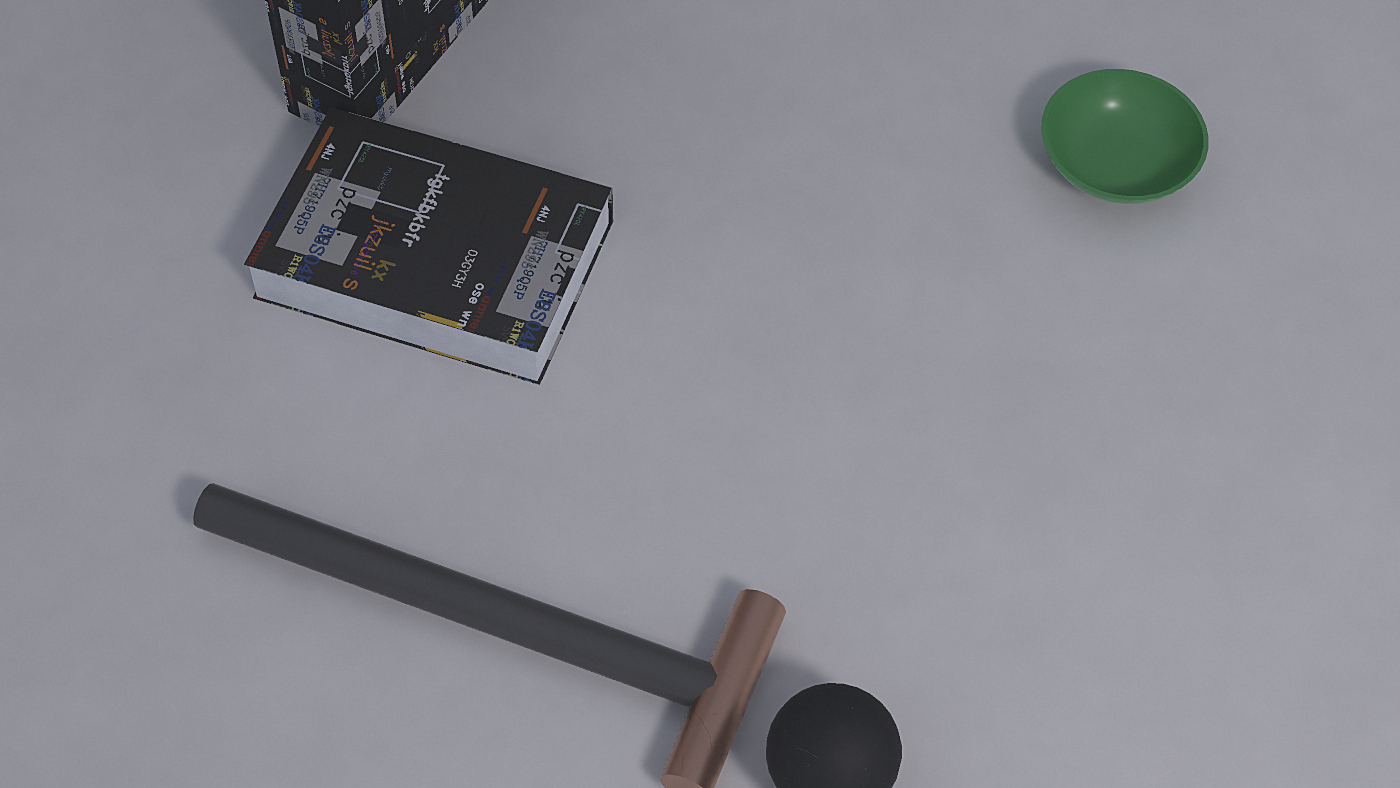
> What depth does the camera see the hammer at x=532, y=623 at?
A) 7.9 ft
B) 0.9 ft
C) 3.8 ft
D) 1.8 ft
C
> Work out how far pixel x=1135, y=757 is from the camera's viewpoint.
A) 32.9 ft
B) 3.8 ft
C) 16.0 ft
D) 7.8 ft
B
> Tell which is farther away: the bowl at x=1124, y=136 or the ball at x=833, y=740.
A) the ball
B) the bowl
B
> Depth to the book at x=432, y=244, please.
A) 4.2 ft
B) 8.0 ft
A
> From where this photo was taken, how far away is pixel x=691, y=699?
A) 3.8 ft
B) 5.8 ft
A
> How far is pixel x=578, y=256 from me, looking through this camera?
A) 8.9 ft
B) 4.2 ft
B
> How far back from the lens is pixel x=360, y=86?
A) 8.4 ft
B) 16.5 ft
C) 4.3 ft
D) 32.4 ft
C
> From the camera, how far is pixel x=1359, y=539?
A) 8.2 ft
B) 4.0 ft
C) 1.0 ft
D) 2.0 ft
B
